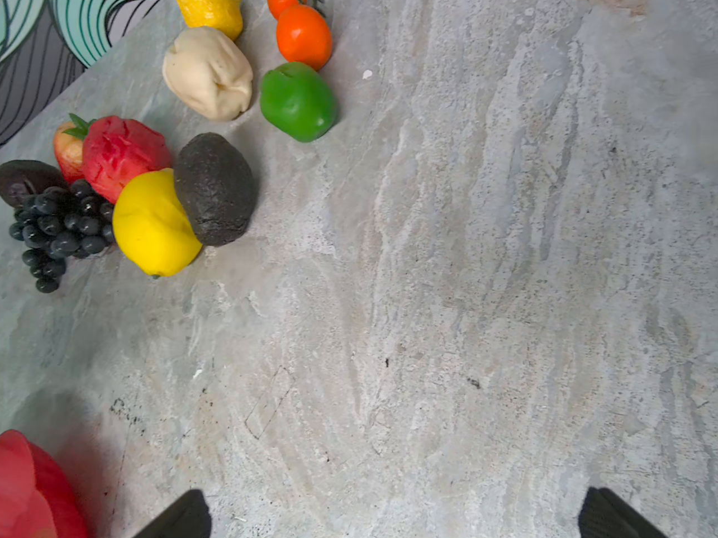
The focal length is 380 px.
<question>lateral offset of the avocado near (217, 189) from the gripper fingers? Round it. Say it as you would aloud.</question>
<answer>Thirteen centimetres to the left</answer>
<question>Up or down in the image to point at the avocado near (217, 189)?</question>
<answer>Up</answer>
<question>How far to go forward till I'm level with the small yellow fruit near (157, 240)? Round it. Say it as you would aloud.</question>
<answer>Twenty-three centimetres</answer>
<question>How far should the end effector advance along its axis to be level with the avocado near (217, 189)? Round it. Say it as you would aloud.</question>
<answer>Twenty-three centimetres</answer>
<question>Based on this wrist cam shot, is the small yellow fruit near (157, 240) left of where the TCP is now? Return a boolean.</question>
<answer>True</answer>
